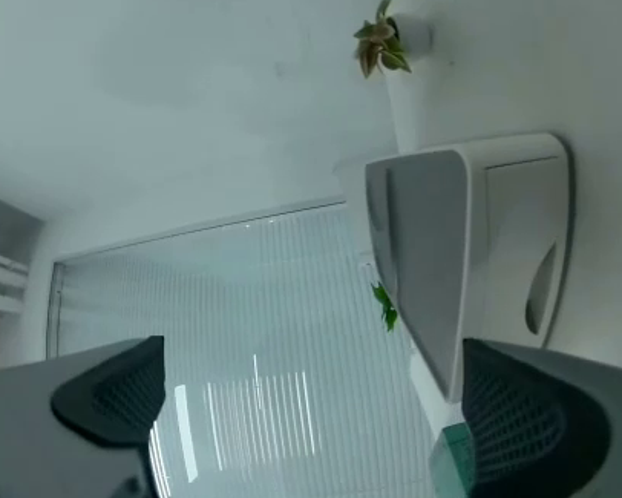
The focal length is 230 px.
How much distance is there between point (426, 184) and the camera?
6.06 inches

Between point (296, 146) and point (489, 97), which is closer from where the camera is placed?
point (489, 97)

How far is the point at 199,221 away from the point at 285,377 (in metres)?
0.61

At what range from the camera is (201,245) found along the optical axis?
0.80 m

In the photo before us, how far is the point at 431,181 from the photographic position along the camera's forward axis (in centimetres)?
14.5

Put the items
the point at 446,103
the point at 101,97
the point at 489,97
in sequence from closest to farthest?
the point at 489,97 < the point at 446,103 < the point at 101,97

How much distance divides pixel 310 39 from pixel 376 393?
3.235ft

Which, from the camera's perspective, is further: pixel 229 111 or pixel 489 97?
pixel 229 111

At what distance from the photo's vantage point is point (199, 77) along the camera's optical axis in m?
0.52

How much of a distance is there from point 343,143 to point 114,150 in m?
0.90

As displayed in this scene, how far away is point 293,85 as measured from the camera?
0.61m

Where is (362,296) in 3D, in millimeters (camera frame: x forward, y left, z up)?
(679, -153, -142)

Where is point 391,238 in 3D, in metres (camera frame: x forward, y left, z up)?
(0.266, -0.095, 0.012)

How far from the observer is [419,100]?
0.900ft

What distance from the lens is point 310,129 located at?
78.9cm

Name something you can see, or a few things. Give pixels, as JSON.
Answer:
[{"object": "box", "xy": [422, 252]}]

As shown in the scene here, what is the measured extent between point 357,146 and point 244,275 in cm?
61.5

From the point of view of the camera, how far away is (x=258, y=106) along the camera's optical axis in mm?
663
